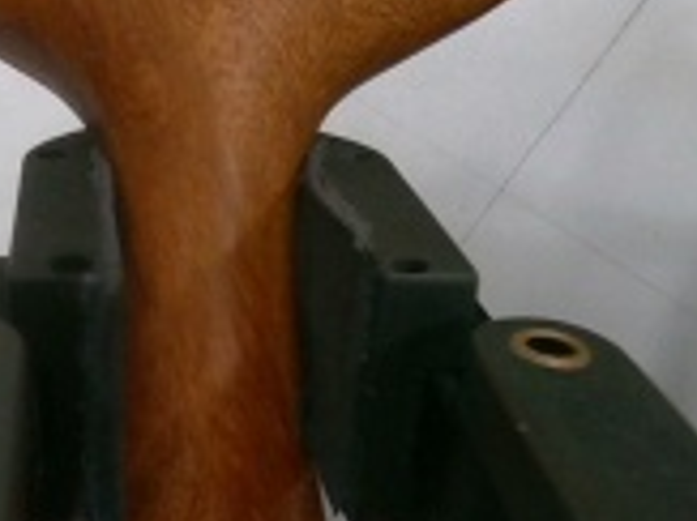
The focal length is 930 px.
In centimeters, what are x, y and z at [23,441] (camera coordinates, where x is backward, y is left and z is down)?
(-6.6, 2.4, 1.4)

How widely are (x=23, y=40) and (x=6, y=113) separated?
0.194 m

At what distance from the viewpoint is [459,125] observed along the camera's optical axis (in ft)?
1.161

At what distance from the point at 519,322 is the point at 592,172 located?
28.4 centimetres

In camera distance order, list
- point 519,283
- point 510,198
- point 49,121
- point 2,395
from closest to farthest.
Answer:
1. point 2,395
2. point 49,121
3. point 519,283
4. point 510,198

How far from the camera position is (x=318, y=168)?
10.8 centimetres

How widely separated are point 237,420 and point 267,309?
13mm

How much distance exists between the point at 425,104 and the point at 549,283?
8.3 centimetres

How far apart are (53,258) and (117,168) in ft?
0.076

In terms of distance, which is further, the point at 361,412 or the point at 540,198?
the point at 540,198

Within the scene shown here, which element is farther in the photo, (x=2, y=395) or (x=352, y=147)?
(x=352, y=147)

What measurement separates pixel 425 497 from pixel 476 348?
0.73 inches

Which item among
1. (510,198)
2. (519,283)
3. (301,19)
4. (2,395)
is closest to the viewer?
(2,395)

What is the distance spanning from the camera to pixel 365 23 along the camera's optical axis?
11.4cm

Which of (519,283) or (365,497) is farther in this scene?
(519,283)

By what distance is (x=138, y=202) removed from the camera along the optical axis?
10.2 cm

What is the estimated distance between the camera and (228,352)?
0.099 m

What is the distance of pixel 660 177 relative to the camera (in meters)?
0.372

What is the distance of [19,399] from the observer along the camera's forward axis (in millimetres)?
69

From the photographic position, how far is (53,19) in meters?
0.102

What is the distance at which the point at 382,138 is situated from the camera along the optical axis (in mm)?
335

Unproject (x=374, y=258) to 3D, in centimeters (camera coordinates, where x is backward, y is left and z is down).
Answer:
(-8.8, -0.2, 0.0)

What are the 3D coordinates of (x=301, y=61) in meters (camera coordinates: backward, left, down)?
(-0.110, 0.006, -0.023)
